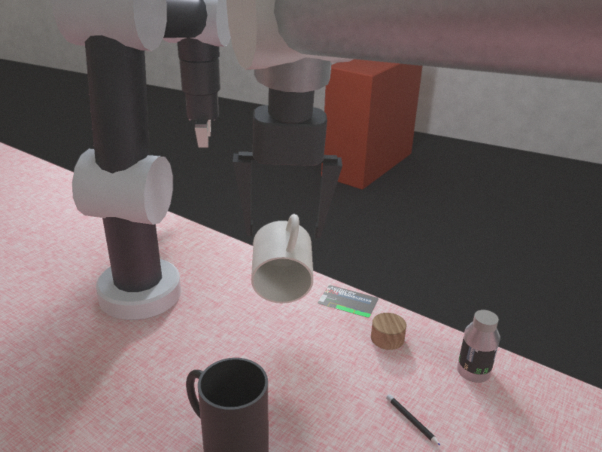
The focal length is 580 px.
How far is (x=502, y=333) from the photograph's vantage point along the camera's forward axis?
1802mm

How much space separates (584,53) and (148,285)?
0.75 m

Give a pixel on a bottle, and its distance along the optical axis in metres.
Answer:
[479,347], 0.749 metres

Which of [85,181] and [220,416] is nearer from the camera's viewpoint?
[220,416]

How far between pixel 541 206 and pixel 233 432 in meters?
2.25

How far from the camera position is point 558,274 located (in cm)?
208.4

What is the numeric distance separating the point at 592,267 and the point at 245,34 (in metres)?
1.95

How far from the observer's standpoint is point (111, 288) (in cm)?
88.0

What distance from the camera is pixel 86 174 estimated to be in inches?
30.87

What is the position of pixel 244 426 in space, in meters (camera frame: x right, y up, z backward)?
(-0.059, -0.207, -0.601)

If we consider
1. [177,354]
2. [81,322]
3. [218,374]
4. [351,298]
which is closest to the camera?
[218,374]

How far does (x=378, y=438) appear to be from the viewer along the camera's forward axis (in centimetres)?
69.6

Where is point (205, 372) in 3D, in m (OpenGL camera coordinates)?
(-0.104, -0.159, -0.628)

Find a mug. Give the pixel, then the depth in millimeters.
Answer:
[282,273], 826 millimeters

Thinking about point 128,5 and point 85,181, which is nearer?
point 128,5

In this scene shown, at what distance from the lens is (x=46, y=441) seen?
682 millimetres

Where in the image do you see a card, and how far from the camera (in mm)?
(348,300), 924 mm

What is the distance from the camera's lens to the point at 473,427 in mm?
714

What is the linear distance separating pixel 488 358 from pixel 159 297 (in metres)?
0.47

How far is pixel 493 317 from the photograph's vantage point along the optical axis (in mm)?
751
